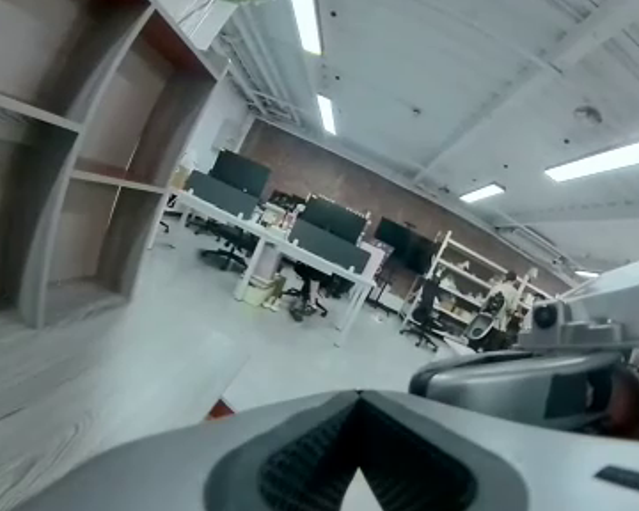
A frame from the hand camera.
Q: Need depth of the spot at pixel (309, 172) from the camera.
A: 445.8 cm.
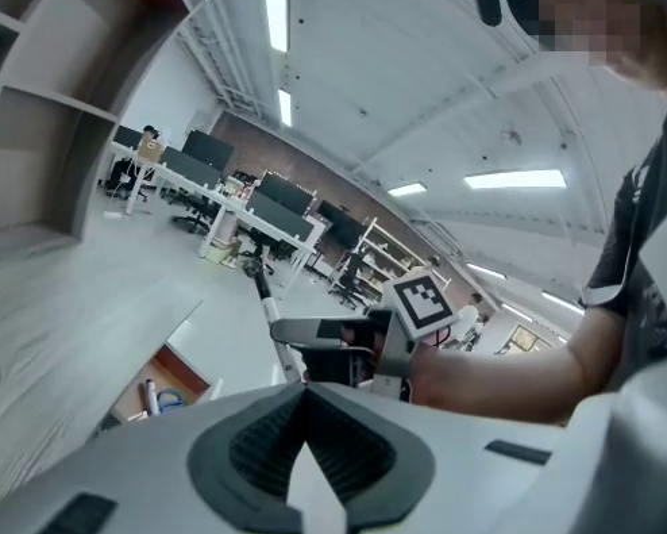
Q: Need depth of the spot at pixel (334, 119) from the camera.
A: 301.3 cm.
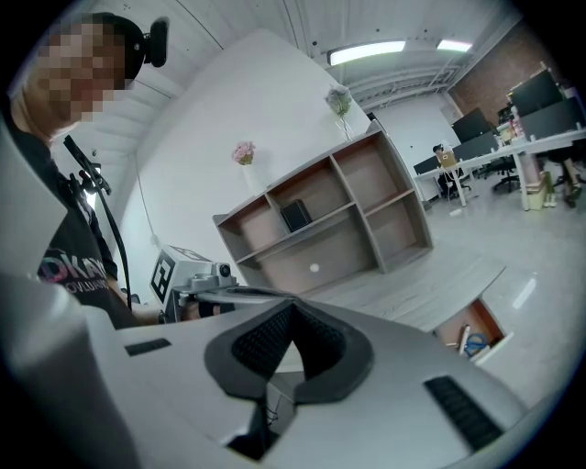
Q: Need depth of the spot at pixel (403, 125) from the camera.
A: 212.9 cm.
